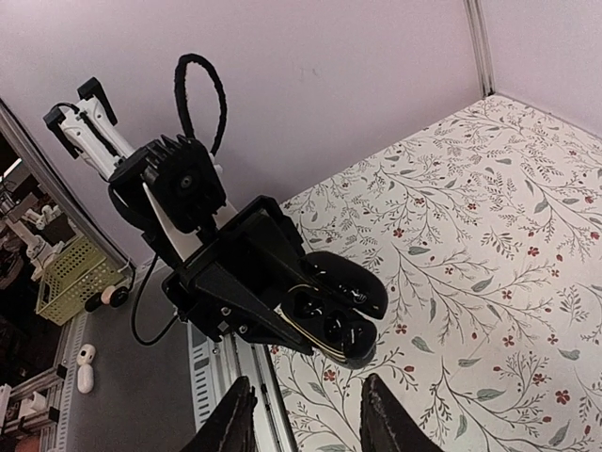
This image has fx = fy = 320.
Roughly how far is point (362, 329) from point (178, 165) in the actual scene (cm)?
About 11.7 cm.
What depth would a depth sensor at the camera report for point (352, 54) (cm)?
About 59.5 cm.
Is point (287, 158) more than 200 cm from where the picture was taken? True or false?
False.
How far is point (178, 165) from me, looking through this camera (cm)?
About 15.1 cm.
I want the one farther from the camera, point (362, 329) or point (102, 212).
Point (102, 212).
